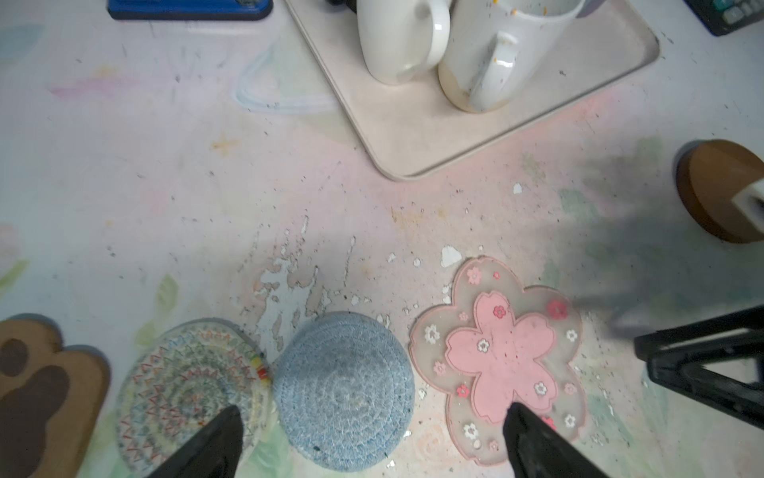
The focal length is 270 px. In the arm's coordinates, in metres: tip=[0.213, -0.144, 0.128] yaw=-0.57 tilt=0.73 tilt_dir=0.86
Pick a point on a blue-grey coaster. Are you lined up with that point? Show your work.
Blue-grey coaster: at (343, 393)
Where the gripper would land if lowered straight down: (350, 369)
Error right in the image ≈ -0.005 m
Error up in the image ≈ -0.016 m
Image right, in the arm's axes = (cos(yaw), sin(yaw)) = (cos(-0.57), sin(-0.57)) = (0.842, -0.540)
Image up, in the arm's axes = (-sin(yaw), cos(yaw)) = (0.540, 0.842)
Move = error right * image right + error up * image up = -0.005 * (0.842, -0.540) + (-0.016) * (0.540, 0.842) = (-0.013, -0.011) m
Goal = tip + move = (0.213, -0.144) + (-0.013, -0.011) = (0.200, -0.155) m
Length of the move = sqrt((-0.013)^2 + (-0.011)^2) = 0.017 m
Lined up (within 0.02 m)? 0.017 < 0.02, so yes
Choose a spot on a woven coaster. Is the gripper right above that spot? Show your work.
Woven coaster: at (190, 393)
Where the gripper would land if lowered straight down: (350, 369)
Error right in the image ≈ -0.116 m
Error up in the image ≈ -0.014 m
Image right, in the arm's axes = (cos(yaw), sin(yaw)) = (cos(-0.57), sin(-0.57)) = (0.842, -0.540)
Image up, in the arm's axes = (-sin(yaw), cos(yaw)) = (0.540, 0.842)
Move = error right * image right + error up * image up = -0.116 * (0.842, -0.540) + (-0.014) * (0.540, 0.842) = (-0.105, 0.051) m
Goal = tip + move = (0.213, -0.144) + (-0.105, 0.051) = (0.108, -0.093) m
Length of the move = sqrt((-0.105)^2 + 0.051^2) = 0.117 m
Lined up (within 0.02 m)? 0.117 >= 0.02, so no
